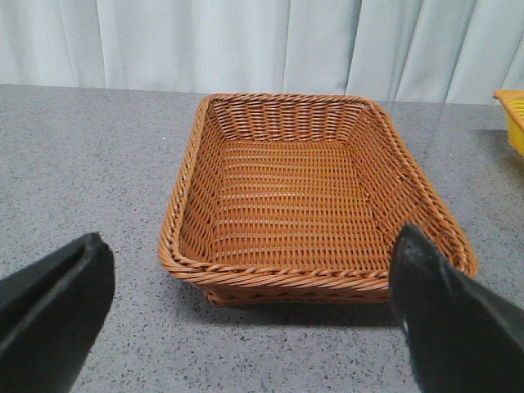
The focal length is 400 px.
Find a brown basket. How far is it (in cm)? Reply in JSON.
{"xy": [299, 188], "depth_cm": 47.0}
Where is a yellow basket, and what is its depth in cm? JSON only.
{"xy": [512, 98], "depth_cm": 56.7}
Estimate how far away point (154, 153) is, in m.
0.537
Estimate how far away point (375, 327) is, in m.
0.326
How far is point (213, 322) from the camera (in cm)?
32.1
